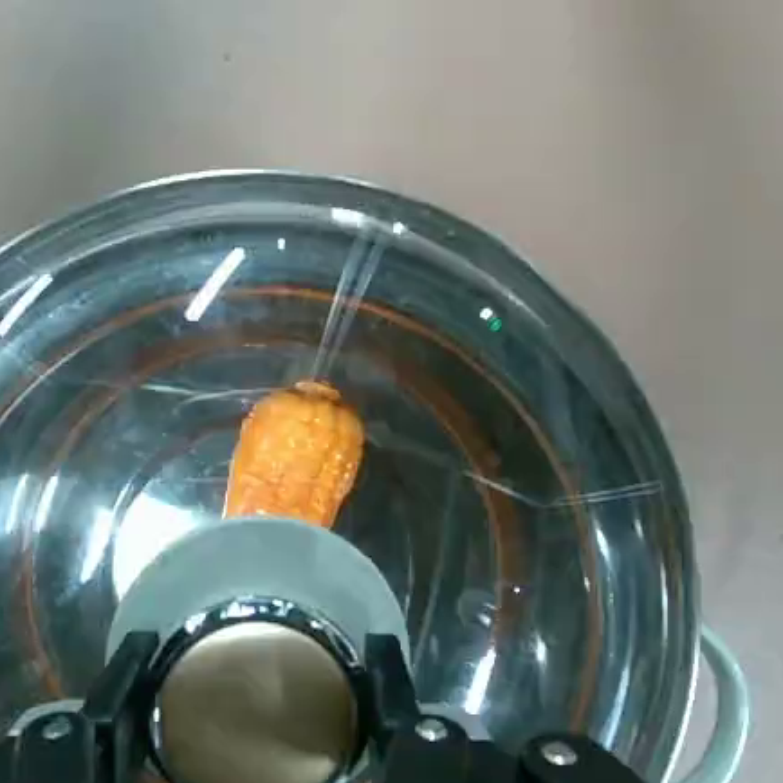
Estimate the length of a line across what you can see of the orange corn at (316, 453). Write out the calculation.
Actual size ≈ 4.2 cm
Opposite edges: (236, 443), (363, 460)
Size in pixels = √((363 − 236)² + (460 − 443)²) = 128 px
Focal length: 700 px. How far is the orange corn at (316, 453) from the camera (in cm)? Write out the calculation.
Distance from the camera = focal length × actual size / size in pixels = 700 × 4.2 / 128 = 23.0 cm
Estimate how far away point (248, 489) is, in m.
0.230
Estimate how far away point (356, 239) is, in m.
0.193
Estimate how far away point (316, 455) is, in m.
0.227
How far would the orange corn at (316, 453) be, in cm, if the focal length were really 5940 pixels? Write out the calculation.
Distance from the camera = focal length × actual size / size in pixels = 5940 × 4.2 / 128 = 194.9 cm
